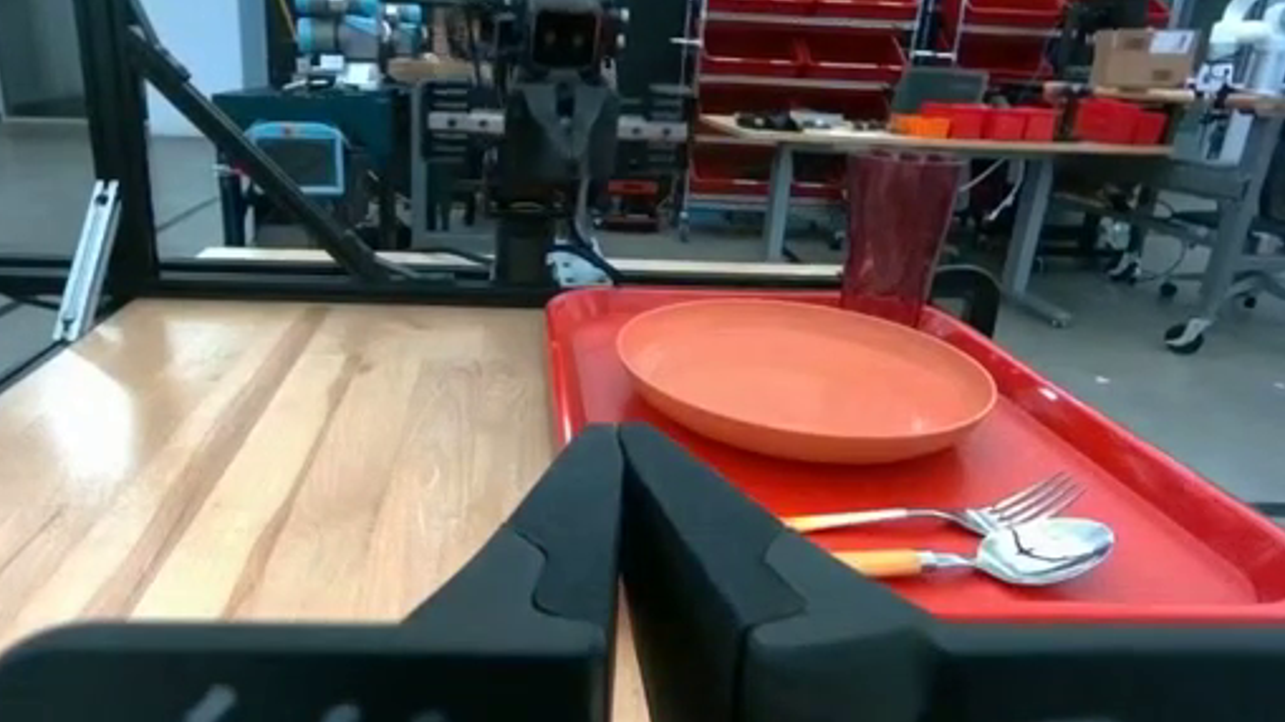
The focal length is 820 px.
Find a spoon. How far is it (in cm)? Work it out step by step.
Pixel: (1041, 551)
Edges: (846, 551), (1109, 551)
Span in the image = 1109 - 846 = 263 px
Physical span ~ 11.7 cm
Depth = focal length * physical span / span in the image = 820 * 11.7 / 263 = 36.5 cm
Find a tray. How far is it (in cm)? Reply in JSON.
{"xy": [1202, 566], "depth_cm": 39.3}
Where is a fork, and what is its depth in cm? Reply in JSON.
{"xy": [1051, 496], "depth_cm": 44.5}
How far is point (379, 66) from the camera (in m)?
2.705
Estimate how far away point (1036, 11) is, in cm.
387.0
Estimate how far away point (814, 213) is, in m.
3.978
